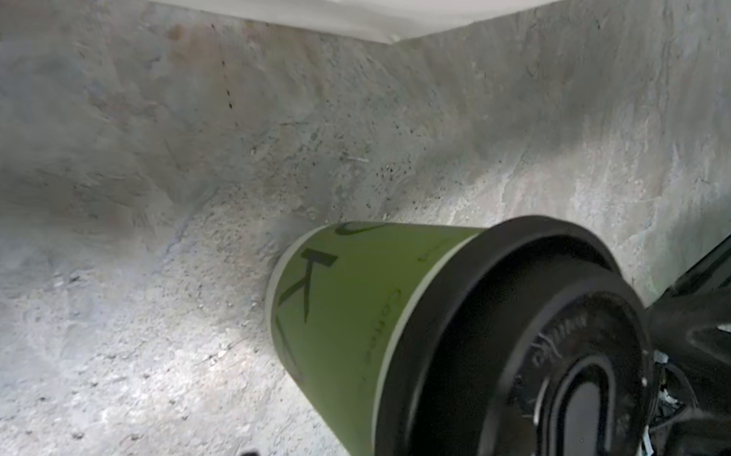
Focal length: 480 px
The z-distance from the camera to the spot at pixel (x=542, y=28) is 10.6 inches.
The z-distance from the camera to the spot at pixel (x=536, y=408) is 4.1 inches.
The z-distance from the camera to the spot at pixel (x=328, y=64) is 7.9 inches.
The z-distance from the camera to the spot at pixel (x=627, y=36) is 12.6 inches.
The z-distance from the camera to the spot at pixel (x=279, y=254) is 7.9 inches.
